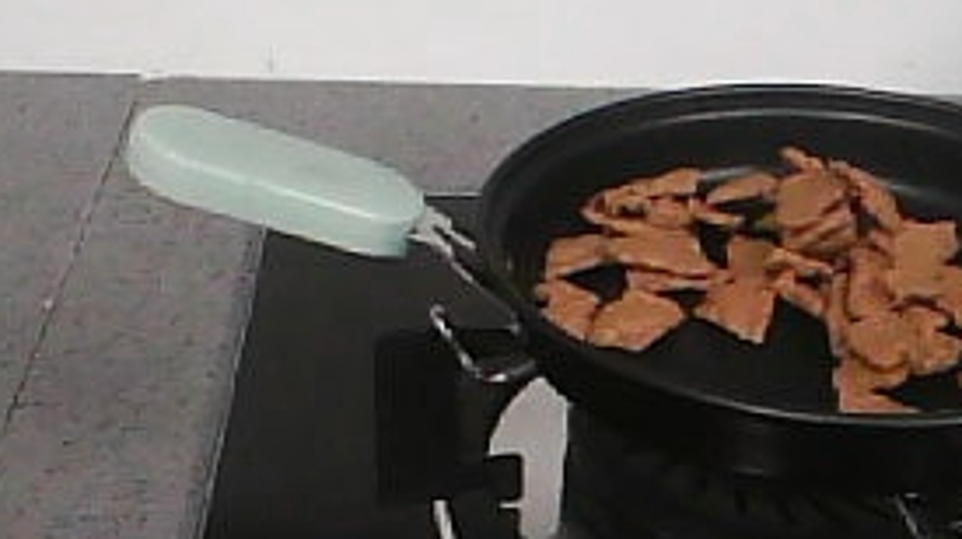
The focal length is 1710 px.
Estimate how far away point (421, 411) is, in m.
0.411
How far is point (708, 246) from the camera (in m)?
0.441
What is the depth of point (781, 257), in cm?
41.6
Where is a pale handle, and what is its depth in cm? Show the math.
Position in the image: (215, 162)
Opposite edges: (132, 139), (418, 221)
Size in pixels = sqrt((418 - 132)^2 + (221 - 139)^2) = 298 px
True size ≈ 6.3 cm
Depth = focal length * true size / size in pixels = 1710 * 6.3 / 298 = 36.2 cm
